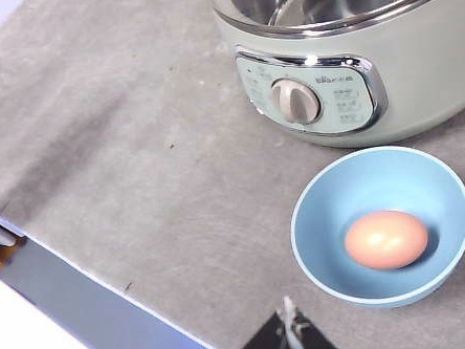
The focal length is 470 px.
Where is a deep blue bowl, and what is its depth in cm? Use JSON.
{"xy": [314, 217], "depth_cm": 35.5}
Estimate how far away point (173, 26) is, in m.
0.606
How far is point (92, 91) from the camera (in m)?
0.592
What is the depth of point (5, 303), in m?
0.463
